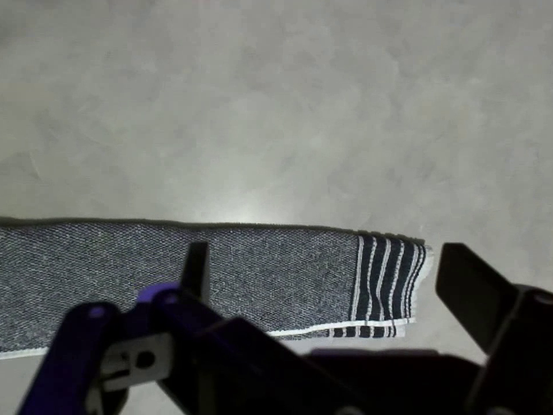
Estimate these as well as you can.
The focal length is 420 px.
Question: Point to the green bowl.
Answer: No green bowl visible.

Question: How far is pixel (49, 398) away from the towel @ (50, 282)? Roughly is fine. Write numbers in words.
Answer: Forty-three centimetres.

